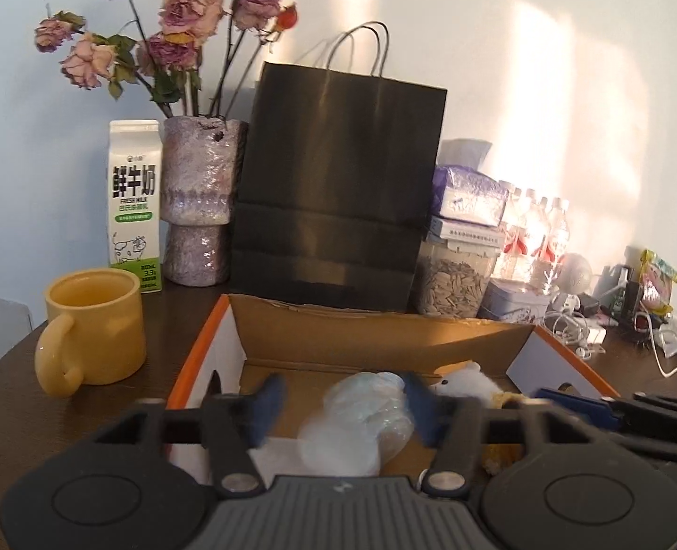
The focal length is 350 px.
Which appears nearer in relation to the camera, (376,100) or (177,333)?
(177,333)

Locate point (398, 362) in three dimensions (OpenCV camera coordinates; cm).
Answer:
(6.0, 8.6, 34.0)

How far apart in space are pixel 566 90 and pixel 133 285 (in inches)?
30.45

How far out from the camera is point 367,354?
1.091 feet

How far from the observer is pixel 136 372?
27.9 centimetres

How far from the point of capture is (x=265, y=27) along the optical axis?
340 mm

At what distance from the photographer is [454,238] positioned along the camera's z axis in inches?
17.19

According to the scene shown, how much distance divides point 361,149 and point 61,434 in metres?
0.455

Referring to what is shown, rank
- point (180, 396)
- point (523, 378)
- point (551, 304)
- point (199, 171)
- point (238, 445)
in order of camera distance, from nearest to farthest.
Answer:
1. point (238, 445)
2. point (180, 396)
3. point (523, 378)
4. point (199, 171)
5. point (551, 304)

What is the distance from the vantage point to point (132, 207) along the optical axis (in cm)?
38.8

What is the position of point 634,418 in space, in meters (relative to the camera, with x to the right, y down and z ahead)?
(0.167, 0.078, 0.133)

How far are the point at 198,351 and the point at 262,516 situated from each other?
181mm

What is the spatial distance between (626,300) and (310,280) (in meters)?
0.703

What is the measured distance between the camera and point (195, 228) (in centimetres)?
46.1

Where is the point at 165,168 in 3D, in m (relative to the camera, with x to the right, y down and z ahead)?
(-0.233, -0.146, 0.419)

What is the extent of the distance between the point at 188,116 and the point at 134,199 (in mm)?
128

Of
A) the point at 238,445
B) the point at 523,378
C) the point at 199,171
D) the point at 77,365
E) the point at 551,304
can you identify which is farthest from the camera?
the point at 551,304

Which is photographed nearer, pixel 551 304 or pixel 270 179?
pixel 270 179

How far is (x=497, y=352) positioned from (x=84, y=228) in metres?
0.718

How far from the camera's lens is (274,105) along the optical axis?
0.423 meters

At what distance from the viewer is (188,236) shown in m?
0.464

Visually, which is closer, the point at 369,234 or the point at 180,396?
the point at 180,396

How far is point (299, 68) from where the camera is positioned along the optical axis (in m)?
0.413
